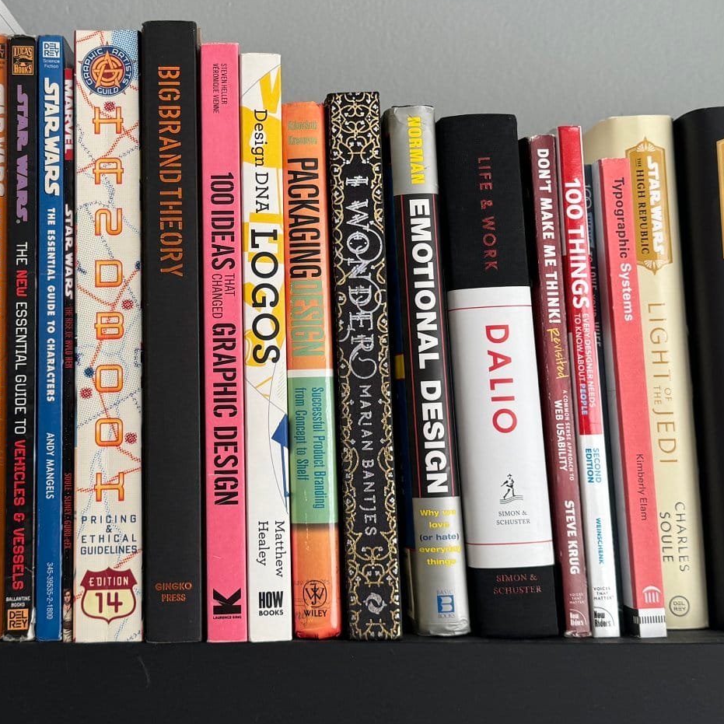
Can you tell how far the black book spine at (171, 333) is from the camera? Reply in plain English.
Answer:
46.5 centimeters from the camera.
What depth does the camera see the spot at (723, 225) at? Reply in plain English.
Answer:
That's 47.7 centimeters.
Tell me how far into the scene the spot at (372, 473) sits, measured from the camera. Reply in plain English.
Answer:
It's roughly 46.6 centimeters from the lens.
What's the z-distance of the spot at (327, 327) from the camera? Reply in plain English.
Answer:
I'd say 47.4 centimeters.
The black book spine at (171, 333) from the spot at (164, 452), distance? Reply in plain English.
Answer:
roughly 5.4 centimeters
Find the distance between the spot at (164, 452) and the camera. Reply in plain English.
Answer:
46.1 centimeters, roughly.
